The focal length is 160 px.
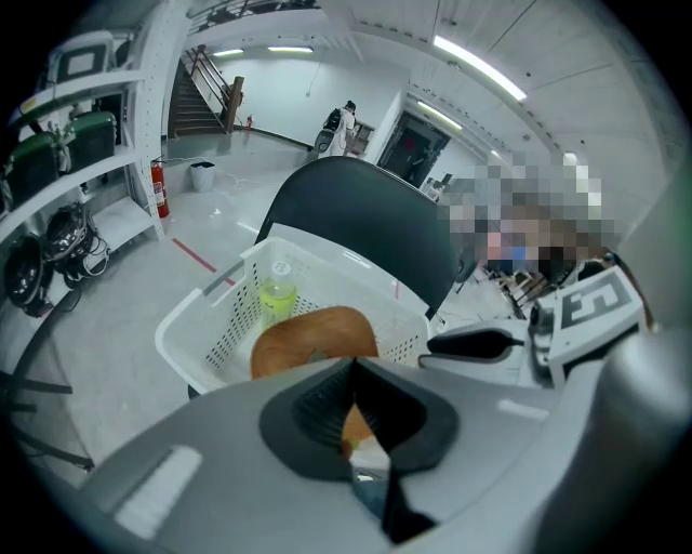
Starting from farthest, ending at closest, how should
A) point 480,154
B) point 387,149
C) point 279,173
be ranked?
point 387,149 > point 480,154 > point 279,173

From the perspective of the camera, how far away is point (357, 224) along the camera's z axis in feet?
1.069

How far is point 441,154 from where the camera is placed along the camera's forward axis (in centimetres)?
429.1

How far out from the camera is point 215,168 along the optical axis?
3.820 feet

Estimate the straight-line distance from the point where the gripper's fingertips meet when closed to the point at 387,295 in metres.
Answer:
0.201

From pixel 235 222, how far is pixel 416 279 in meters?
1.423

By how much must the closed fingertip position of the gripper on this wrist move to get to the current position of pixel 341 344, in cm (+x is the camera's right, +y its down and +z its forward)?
(-3.0, 9.3, 22.0)

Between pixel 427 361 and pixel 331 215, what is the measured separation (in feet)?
0.985

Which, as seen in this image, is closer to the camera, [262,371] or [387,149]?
[262,371]

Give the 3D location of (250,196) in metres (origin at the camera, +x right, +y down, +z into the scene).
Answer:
(-1.068, -0.844, 1.463)

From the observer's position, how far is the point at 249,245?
104.6cm

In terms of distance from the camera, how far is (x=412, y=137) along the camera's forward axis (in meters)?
4.481

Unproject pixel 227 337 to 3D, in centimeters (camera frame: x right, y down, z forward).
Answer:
(-22.7, 11.2, 24.7)

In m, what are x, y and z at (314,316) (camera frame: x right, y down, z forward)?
(-0.074, 0.081, 0.316)

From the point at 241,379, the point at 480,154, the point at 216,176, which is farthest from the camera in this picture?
the point at 480,154

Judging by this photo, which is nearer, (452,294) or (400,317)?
(400,317)

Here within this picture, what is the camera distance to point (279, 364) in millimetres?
248

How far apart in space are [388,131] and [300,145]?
98.57 inches

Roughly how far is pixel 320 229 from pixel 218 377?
1.213ft

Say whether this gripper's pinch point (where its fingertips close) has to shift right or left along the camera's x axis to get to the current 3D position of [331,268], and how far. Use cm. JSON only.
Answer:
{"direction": "left", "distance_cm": 4.4}

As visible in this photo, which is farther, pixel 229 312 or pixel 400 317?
pixel 400 317

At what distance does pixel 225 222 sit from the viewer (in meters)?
1.085

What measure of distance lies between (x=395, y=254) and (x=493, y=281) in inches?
168.17

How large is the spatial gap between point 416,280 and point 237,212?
1558mm

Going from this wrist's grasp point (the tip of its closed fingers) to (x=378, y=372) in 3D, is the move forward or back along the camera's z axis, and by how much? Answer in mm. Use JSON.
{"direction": "back", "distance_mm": 31}

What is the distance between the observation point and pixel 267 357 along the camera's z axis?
0.749 feet

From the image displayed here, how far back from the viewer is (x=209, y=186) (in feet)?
3.976
